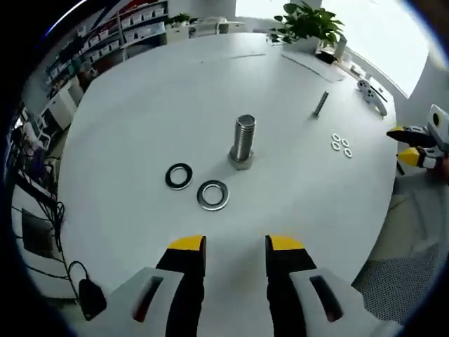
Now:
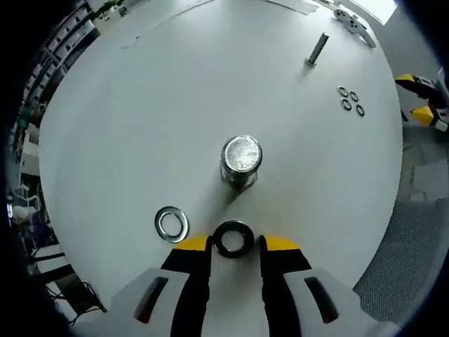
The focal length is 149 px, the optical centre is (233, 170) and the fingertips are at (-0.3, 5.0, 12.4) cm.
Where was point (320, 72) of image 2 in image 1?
[321, 123]
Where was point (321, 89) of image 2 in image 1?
[319, 133]
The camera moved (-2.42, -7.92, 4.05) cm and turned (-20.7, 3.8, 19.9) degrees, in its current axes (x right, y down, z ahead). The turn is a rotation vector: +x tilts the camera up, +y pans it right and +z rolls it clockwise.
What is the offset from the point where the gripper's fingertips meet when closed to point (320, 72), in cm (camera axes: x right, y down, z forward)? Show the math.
In image 1: (321, 123)
Lens distortion: too large to triangulate
Depth ≈ 15.1 cm
Right of the camera ≈ 12.3 cm
Down from the camera ≈ -14.0 cm
From the fingertips = (right, down, depth) - fingertips = (12.3, -14.0, 15.1) - (-0.3, 5.0, 12.4) = (12.6, -19.0, 2.7) cm
Between the fingers? no
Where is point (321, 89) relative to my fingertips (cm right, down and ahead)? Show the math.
In image 1: (319, 133)
Lens distortion: too large to triangulate
Depth ≈ 14.7 cm
Right of the camera ≈ 11.4 cm
Down from the camera ≈ -10.5 cm
From the fingertips = (right, down, depth) - fingertips = (11.4, -10.5, 14.7) - (-0.3, 5.0, 12.4) = (11.7, -15.5, 2.3) cm
Between the fingers? no
